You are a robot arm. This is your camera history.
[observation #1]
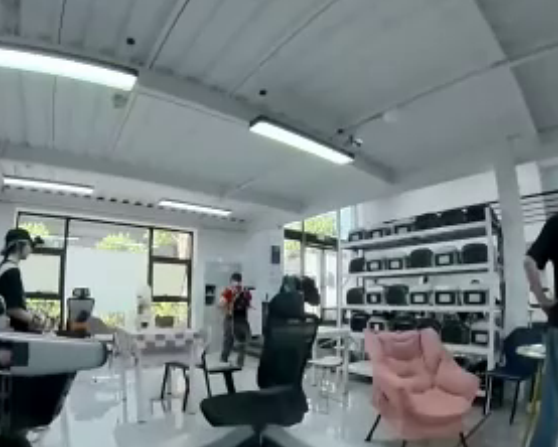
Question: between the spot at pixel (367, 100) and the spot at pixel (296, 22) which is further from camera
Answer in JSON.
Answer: {"estimate": "spot at pixel (367, 100)"}

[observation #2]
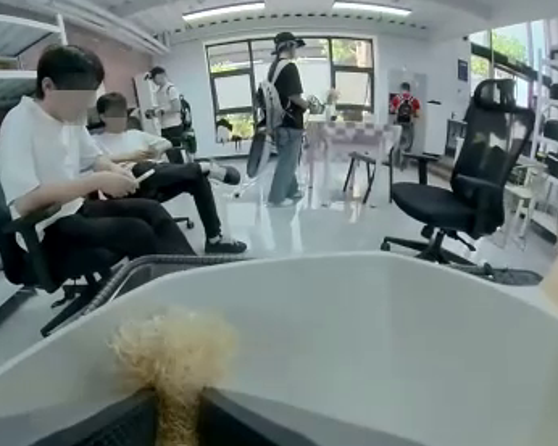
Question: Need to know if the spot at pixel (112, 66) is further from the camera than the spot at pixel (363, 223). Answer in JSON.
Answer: {"estimate": true}

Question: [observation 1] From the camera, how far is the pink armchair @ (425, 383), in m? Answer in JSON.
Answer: {"estimate_m": 1.93}

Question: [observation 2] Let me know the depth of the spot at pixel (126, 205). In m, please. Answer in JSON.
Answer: {"estimate_m": 0.93}

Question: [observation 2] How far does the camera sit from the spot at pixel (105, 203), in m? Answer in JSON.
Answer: {"estimate_m": 0.90}

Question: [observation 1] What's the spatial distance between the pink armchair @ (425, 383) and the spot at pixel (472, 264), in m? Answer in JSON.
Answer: {"estimate_m": 1.53}

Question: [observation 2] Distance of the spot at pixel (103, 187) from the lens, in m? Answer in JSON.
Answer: {"estimate_m": 0.68}

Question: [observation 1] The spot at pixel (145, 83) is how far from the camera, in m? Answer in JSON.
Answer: {"estimate_m": 2.26}

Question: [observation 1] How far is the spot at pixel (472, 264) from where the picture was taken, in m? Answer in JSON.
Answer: {"estimate_m": 2.89}

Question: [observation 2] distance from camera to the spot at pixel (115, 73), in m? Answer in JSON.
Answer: {"estimate_m": 3.18}

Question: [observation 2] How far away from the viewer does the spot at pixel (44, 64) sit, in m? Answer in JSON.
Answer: {"estimate_m": 0.51}

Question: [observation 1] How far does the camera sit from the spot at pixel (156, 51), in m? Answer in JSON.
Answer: {"estimate_m": 2.11}

